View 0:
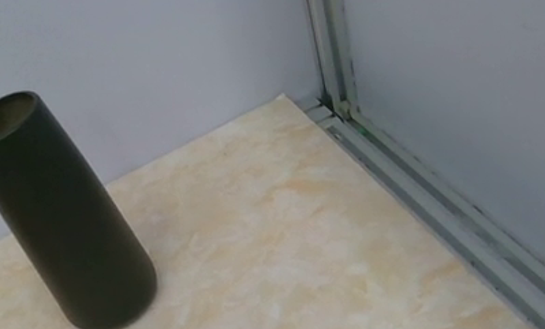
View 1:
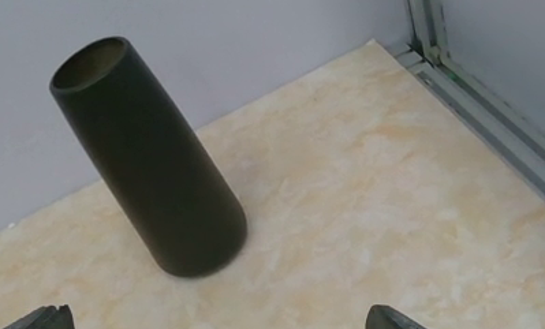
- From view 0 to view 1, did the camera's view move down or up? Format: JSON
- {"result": "down"}
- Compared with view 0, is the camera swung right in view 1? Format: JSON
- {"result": "no"}
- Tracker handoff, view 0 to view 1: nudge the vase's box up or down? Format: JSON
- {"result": "up"}
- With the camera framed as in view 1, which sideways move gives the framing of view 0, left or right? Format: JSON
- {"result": "right"}
